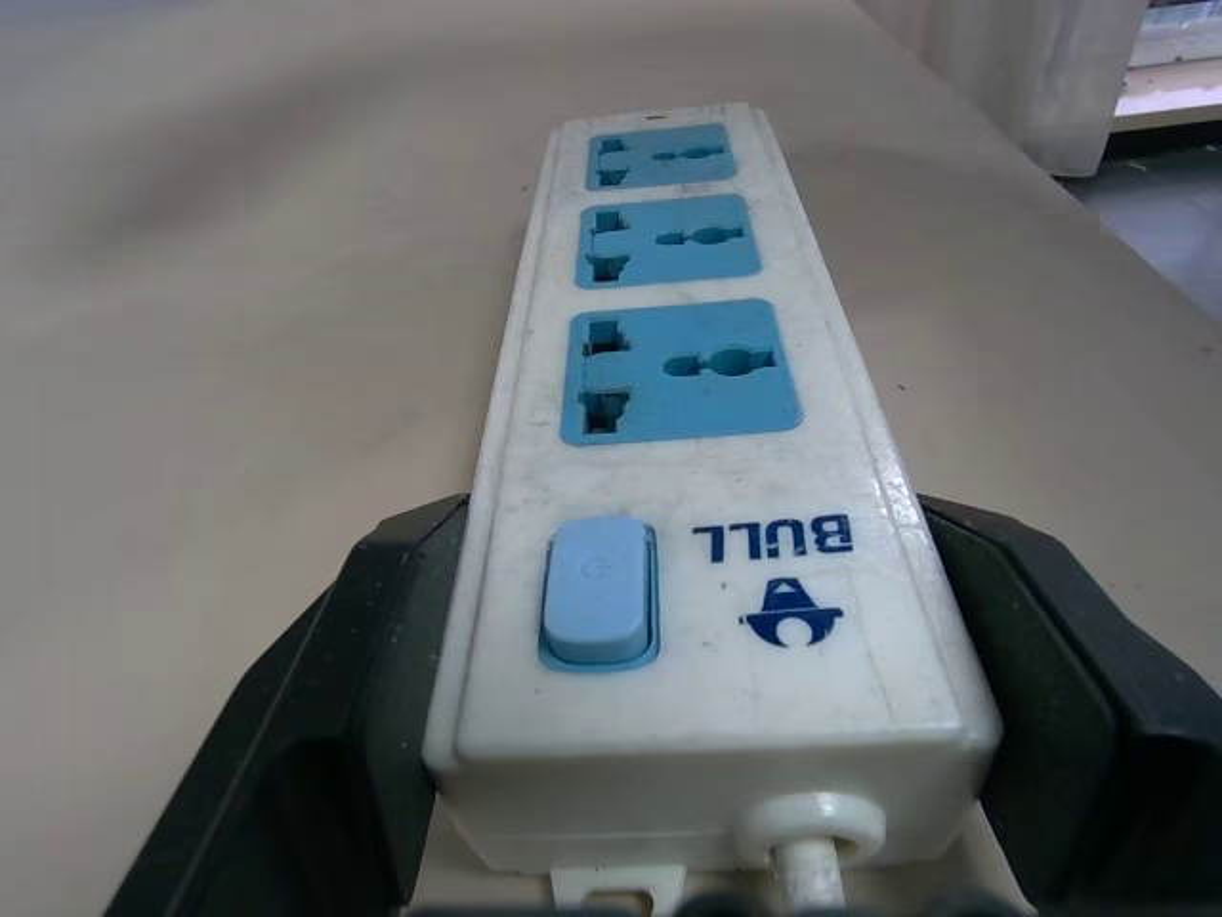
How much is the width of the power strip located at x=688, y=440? 2.3 in
